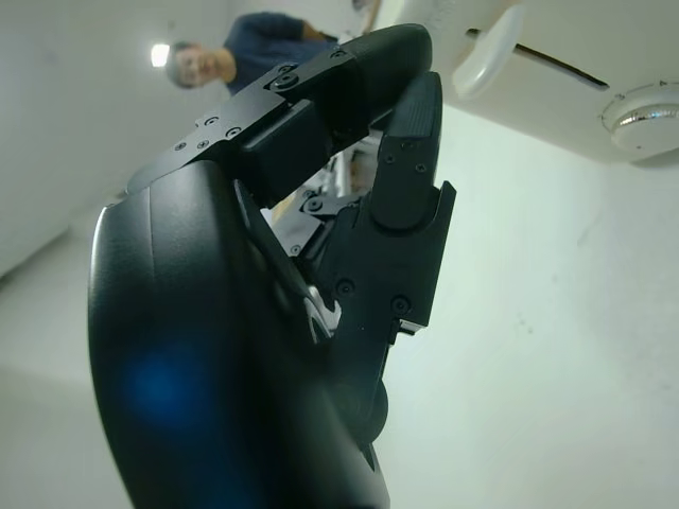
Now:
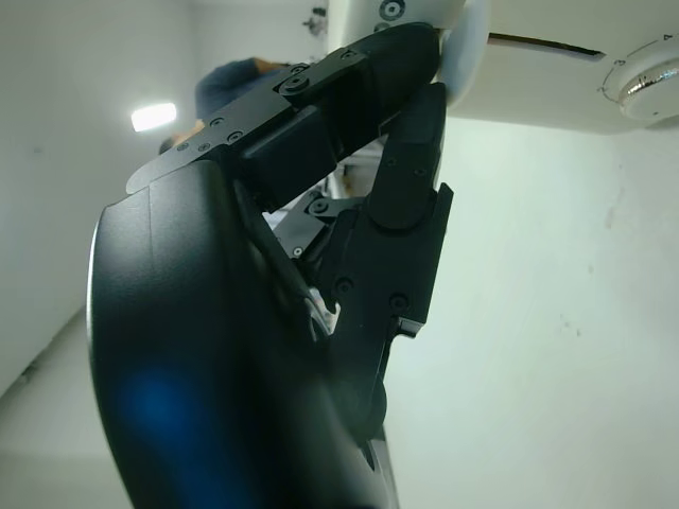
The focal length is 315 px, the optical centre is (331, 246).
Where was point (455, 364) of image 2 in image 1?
[419, 348]
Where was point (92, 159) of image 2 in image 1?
[105, 84]
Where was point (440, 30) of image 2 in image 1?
[478, 31]
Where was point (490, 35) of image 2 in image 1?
[517, 46]
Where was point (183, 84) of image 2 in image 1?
[212, 27]
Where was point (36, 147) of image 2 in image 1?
[51, 59]
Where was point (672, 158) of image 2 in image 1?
[648, 194]
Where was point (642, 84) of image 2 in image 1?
[633, 118]
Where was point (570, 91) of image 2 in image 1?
[573, 113]
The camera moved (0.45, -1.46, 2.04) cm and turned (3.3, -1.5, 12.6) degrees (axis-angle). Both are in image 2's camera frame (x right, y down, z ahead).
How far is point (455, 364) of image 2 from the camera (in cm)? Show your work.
Match in image 1: (419, 348)
Lens distortion: small
Without the rotation = (419, 348) rotated by (-3.3, 1.5, -12.6) degrees = (452, 346)
Disparity in y = 346 − 364 = -18 px
Pixels from centre = 346 − 246 = 100 px
Depth = (focal length × move down − pixels from centre × move ahead) / disparity = (315 × (-1.46) − 100 × 2.04) / (-18) = (-459.9 − 204) / (-18) = -663.9 / (-18) = 36.9 cm
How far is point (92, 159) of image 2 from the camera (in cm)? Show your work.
Match in image 1: (105, 84)
Lens distortion: small
Without the rotation = (105, 84) rotated by (-3.3, 1.5, -12.6) degrees = (96, 158)
Disparity in x = 96 − 92 = 4 px, too small to triangulate
Depth by eye ≈ 258.8 cm
